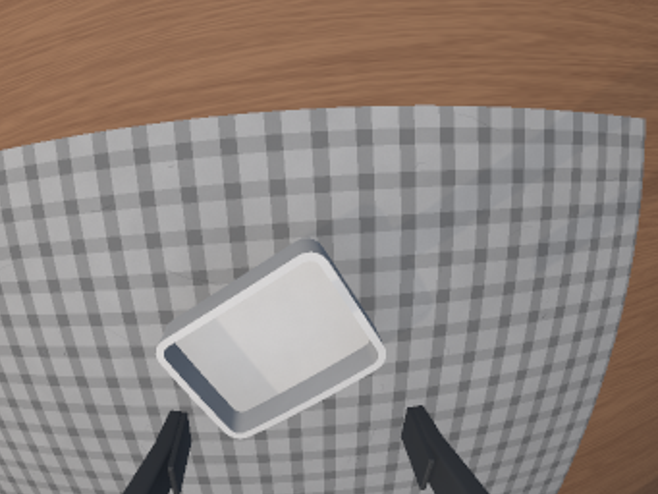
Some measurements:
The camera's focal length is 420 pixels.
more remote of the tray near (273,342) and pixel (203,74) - The tray near (273,342).
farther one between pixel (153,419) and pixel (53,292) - Pixel (153,419).
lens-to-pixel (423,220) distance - 19.8 centimetres.
